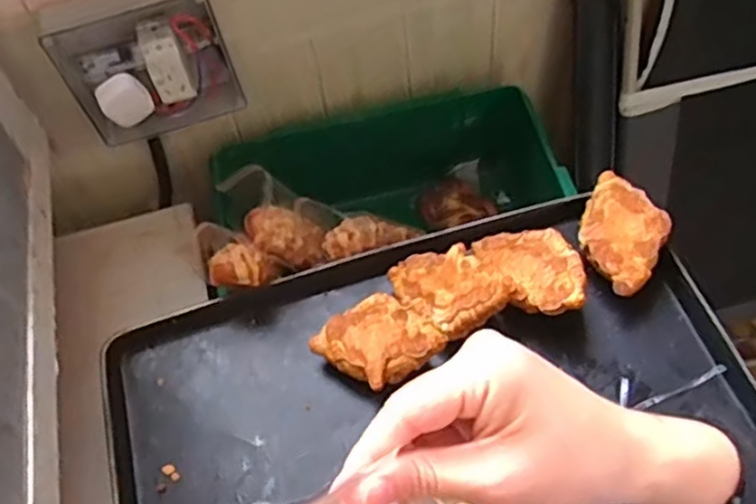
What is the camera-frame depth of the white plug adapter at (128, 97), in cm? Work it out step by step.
Edges: (107, 78), (141, 123)
Physical size across the view ≈ 5.7 cm
Size in the image = √((141 − 107)² + (123 − 78)²) = 56 px
Focal length ≈ 700 px
Depth = focal length × physical size / size in the image = 700 × 5.7 / 56 = 71.2 cm
